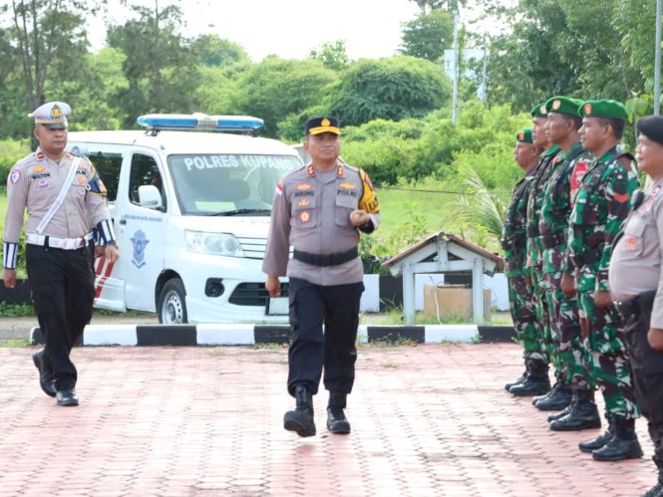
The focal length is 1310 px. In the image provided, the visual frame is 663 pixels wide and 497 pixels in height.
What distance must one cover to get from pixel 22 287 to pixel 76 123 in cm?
2967

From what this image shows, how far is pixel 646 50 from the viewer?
23.3 metres

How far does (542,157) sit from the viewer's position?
27.7ft

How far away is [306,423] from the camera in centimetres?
755

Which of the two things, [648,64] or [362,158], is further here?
[362,158]

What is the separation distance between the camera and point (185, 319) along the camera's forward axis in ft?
40.1

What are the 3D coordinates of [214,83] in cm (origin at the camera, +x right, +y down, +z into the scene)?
(-597, -847, 6689)

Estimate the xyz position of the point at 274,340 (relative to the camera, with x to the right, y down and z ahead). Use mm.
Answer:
(-521, 841, 11968)

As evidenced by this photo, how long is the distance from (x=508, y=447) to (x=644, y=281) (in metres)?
1.82

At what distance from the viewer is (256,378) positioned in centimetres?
1006

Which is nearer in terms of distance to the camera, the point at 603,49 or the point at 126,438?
the point at 126,438

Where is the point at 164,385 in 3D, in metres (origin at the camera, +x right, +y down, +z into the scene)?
(-1.25, 1.03, 9.74)

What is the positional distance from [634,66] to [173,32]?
22.7 metres

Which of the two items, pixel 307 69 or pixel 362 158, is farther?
pixel 307 69

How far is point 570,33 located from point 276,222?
87.7ft

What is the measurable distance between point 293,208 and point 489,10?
35470 millimetres

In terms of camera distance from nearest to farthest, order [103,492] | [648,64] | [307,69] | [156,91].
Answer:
[103,492] < [648,64] < [156,91] < [307,69]

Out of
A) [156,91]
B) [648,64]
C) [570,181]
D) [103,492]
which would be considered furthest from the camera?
[156,91]

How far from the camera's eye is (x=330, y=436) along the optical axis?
780 centimetres

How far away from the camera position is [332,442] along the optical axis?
24.9ft

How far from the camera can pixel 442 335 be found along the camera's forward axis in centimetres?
1191

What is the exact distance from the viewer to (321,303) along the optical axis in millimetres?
7802

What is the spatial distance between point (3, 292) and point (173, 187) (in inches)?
118
